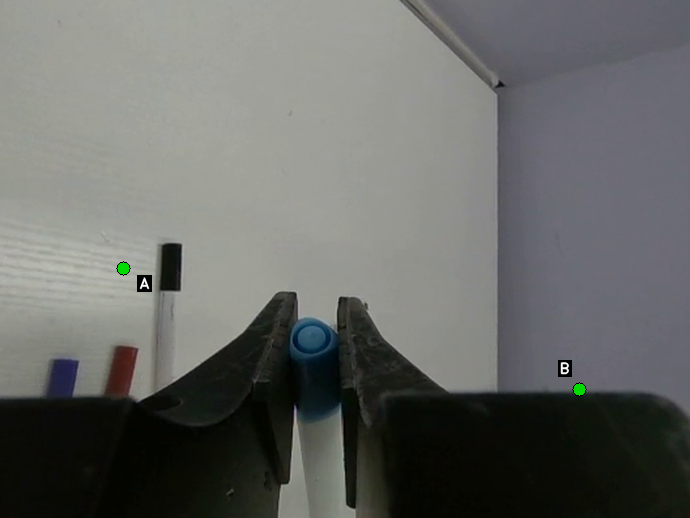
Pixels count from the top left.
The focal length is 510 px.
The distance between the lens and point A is 30 cm.
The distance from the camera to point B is 72 cm.
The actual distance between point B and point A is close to 64 cm.
